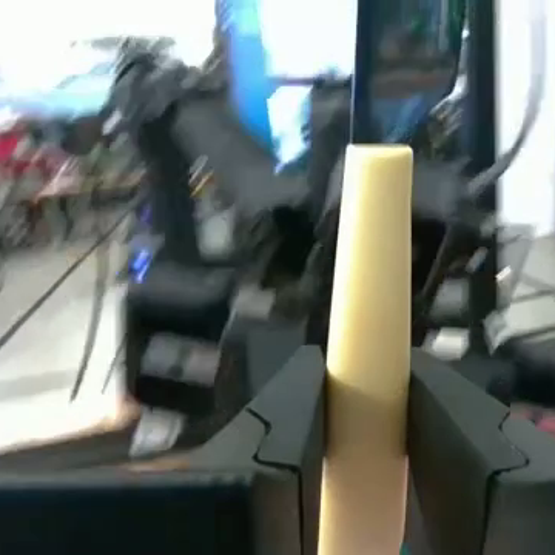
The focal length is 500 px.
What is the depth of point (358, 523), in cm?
9.4
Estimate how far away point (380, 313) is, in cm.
9.0
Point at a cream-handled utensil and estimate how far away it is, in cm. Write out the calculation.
Position in the image: (367, 326)
Endpoints: (327, 348), (408, 352)
Apparent span = √((408 - 327)² + (352 - 348)²) = 81 px
Physical span ≈ 1.5 cm
Distance = focal length × physical span / apparent span = 500 × 1.5 / 81 = 9.3 cm
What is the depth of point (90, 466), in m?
0.563
